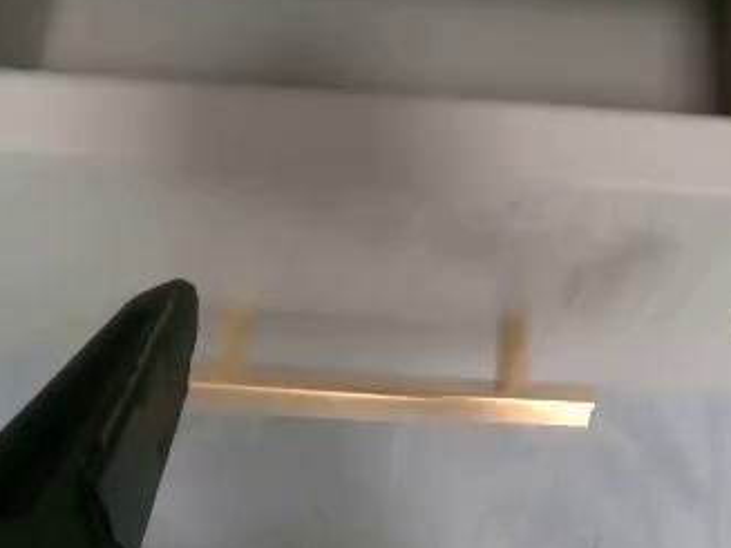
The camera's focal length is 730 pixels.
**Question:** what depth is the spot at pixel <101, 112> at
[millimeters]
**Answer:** approximately 161 mm

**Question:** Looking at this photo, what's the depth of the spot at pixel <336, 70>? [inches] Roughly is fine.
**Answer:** approximately 14 in

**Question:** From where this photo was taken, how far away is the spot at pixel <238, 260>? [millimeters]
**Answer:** approximately 204 mm

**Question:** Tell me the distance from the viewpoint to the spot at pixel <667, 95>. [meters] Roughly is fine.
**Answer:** approximately 0.35 m

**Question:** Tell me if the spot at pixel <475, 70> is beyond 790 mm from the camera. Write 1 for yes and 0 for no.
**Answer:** 0

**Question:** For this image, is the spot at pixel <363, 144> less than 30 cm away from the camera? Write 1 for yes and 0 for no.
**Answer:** 1

